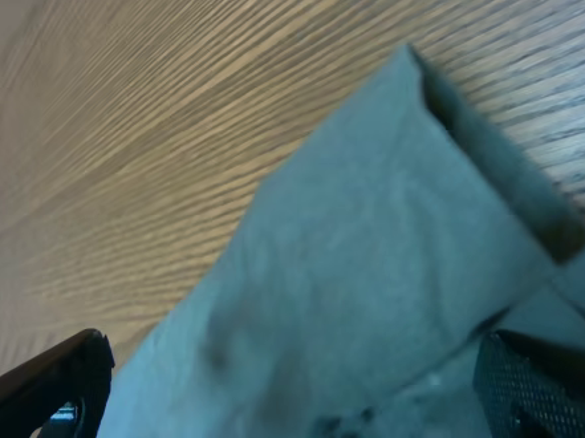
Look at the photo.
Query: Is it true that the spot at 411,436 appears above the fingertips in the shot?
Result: No
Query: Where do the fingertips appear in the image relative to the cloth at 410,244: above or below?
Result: Below
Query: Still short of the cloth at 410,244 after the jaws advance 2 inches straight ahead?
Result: No
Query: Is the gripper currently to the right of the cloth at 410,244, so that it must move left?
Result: No
